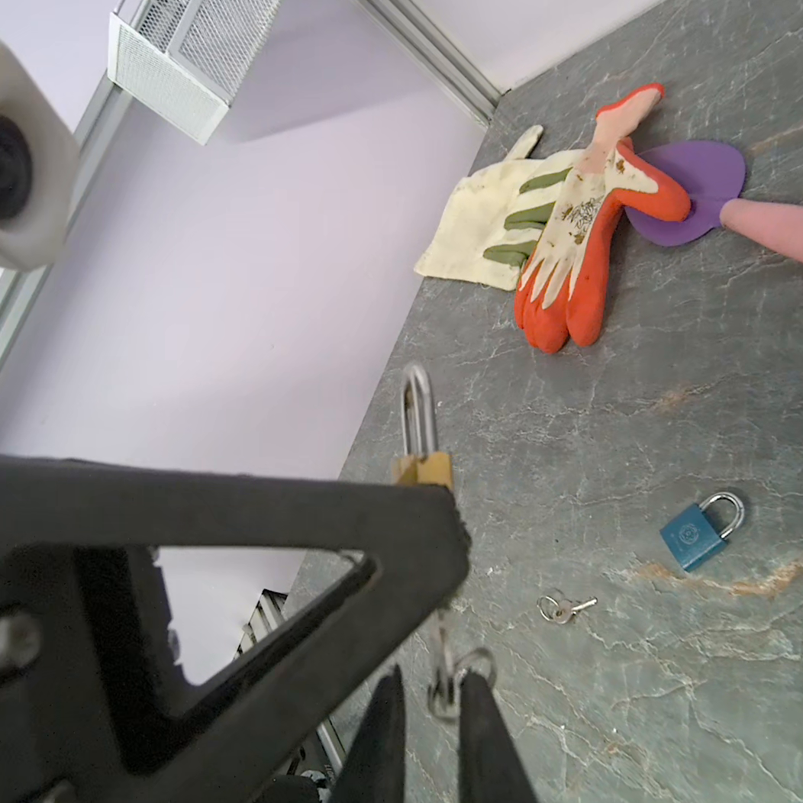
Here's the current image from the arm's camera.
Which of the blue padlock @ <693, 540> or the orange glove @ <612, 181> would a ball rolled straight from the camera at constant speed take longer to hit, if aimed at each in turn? the orange glove
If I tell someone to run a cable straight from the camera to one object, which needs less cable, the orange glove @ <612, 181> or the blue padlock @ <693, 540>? the blue padlock
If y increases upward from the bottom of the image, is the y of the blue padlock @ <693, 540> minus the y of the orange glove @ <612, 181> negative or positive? negative
